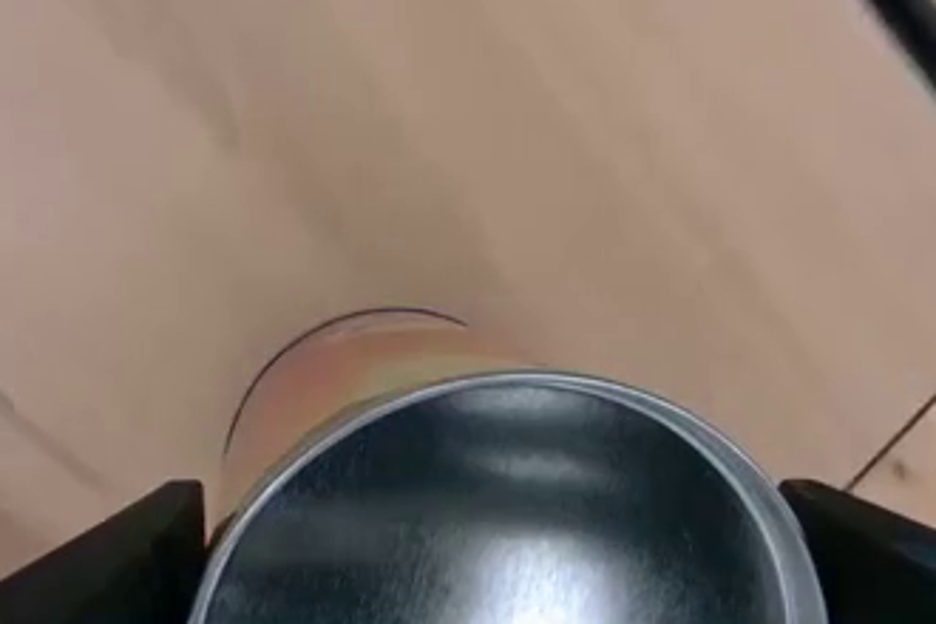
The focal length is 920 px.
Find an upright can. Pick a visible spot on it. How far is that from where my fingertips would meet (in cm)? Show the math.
Where the fingertips would meet: at (506, 514), depth ~ 10.9 cm
Upright can: at (492, 622), depth ~ 9.1 cm
Ahead = object depth - fingertip depth = 9.1 - 10.9 = -1.8 cm
Right of the fingertips ~ -0.3 cm
Down from the fingertips ~ 0.8 cm
Straight-line distance = sqrt(ahead**2 + right**2 + down**2) = sqrt((-1.8)**2 + (-0.3)**2 + 0.8**2) = 2.0 cm
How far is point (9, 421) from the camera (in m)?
0.24
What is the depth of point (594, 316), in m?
0.22
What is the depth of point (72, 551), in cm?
8.4
